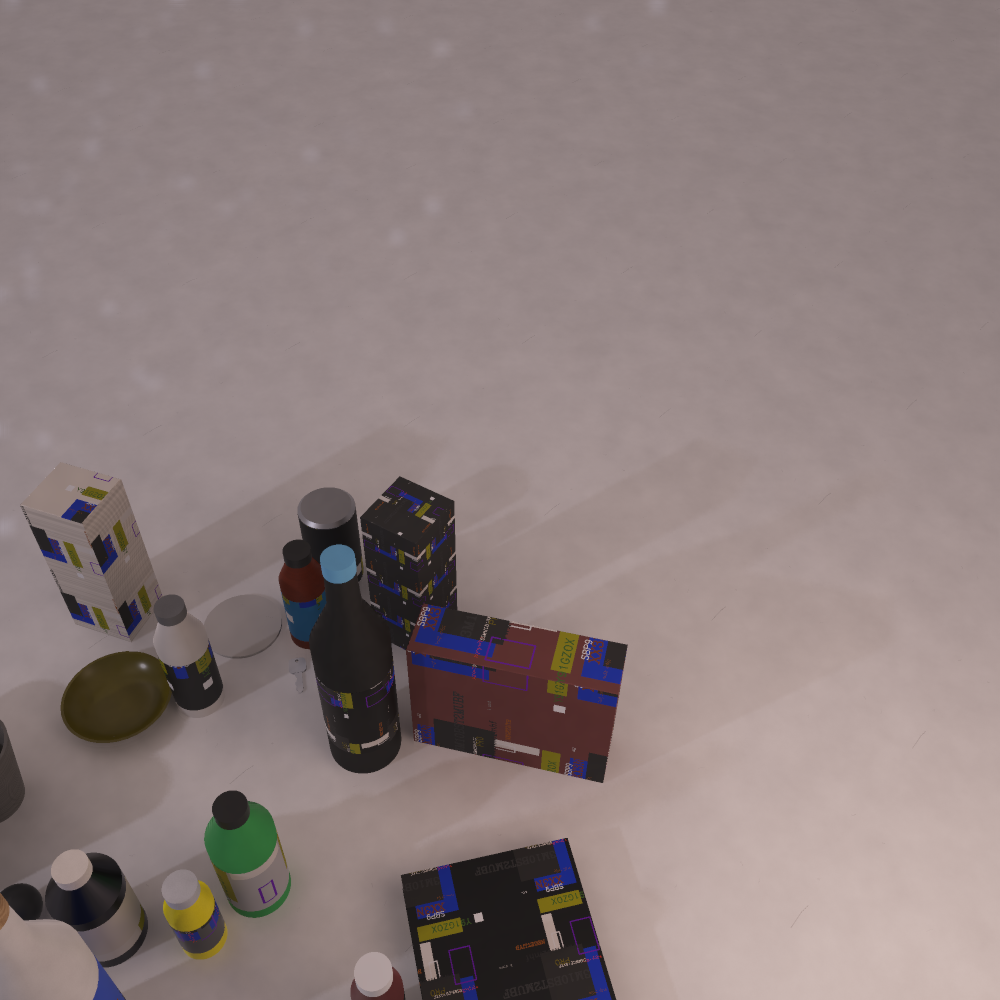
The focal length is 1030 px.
Query: How far is the bowl @ 115,697 to the box @ 514,691? Tell me briefly.
Result: The segment joining the bowl @ 115,697 and the box @ 514,691 has a length of 18.1 in.
Query: What distance is there between point 66,864 and the coaster @ 243,626? Tell me briefly.
Result: The estimated distance from the coaster @ 243,626 to point 66,864 is 15.0 in.
Query: How much distance separates the camera from the box @ 514,691? Tell me briefly.
Result: The box @ 514,691 lies at roughly 39.1 in from the camera.
Query: Estimate how far from the lens the coaster @ 243,626 is. Tell me briefly.
Result: The z-distance from the camera to the coaster @ 243,626 is 47.4 in.
Query: Of the two, the bowl @ 115,697 and point 446,83, which one is farther back? Tell me briefly.
Result: Between the bowl @ 115,697 and point 446,83, the object deeper in the scene is point 446,83.
Query: Please determine whether point 896,174 is closer to the camera than point 66,864. Reply YES or NO.
Result: NO
Query: depth from camera for the bottle @ 187,658
Tell me briefly.
Result: The estimated depth of the bottle @ 187,658 from the camera is 41.2 in.
